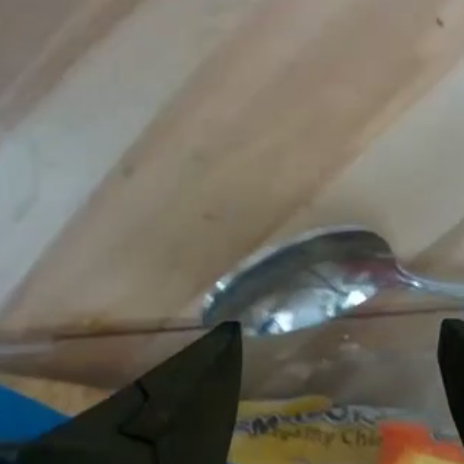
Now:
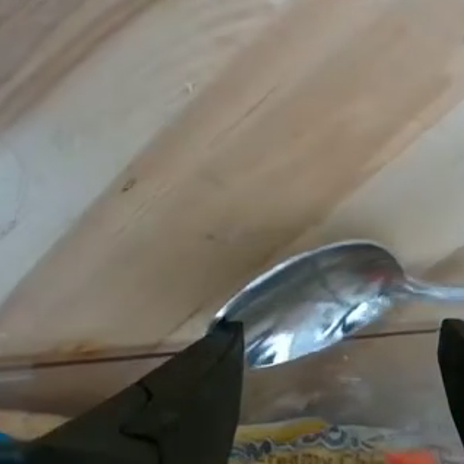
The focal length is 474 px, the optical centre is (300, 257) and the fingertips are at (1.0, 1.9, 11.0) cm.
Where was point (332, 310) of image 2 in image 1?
[327, 295]
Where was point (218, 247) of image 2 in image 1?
[215, 225]
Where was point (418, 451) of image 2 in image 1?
[414, 427]
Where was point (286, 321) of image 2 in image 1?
[284, 301]
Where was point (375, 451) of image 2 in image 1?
[375, 427]
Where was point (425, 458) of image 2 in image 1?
[420, 433]
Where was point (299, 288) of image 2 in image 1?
[293, 274]
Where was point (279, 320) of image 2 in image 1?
[277, 300]
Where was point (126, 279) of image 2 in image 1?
[132, 256]
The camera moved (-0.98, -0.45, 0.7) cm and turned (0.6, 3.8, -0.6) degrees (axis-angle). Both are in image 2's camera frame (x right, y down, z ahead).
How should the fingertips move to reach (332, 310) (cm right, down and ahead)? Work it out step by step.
Match in image 1: (327, 295)
Lens distortion: small
Without the rotation = (327, 295) rotated by (-0.6, -3.8, 0.6) degrees = (295, 300)
Parallax in x = 295 − 332 = -37 px
Pixels from centre = 295 − 300 = -5 px
Depth = (focal length × move right − pixels from centre × move ahead) / parallax = (474 × (-0.98) − (-5) × 0.7) / (-37) = (-464.52 − (-3.5)) / (-37) = -461.02 / (-37) = 12.5 cm
Right of the camera = (x − centre x) × depth / focal length = (332 − 300) × 12.5 / 474 = 0.8 cm
Down from the camera = (y − centre y) × depth / focal length = (310 − 257) × 12.5 / 474 = 1.4 cm
Offset = (right, down, depth) − fingertips = (0.8, 1.4, 12.5) − (1.0, 1.9, 11.0) = (-0.2, -0.5, 1.5) cm
Between the fingers? no
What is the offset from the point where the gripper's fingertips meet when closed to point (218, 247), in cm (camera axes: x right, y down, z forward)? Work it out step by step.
Match in image 1: (215, 225)
Lens distortion: small
Without the rotation = (215, 225) rotated by (-0.6, -3.8, 0.6) degrees = (183, 228)
Parallax in x = 183 − 218 = -35 px
Pixels from centre = 183 − 300 = -117 px
Depth = (focal length × move right − pixels from centre × move ahead) / parallax = (474 × (-0.98) − (-117) × 0.7) / (-35) = (-464.52 − (-81.9)) / (-35) = -382.62 / (-35) = 10.9 cm
Right of the camera = (x − centre x) × depth / focal length = (218 − 300) × 10.9 / 474 = -1.9 cm
Down from the camera = (y − centre y) × depth / focal length = (247 − 257) × 10.9 / 474 = -0.2 cm
Offset = (right, down, depth) − fingertips = (-1.9, -0.2, 10.9) − (1.0, 1.9, 11.0) = (-2.9, -2.1, -0.1) cm
Between the fingers? no
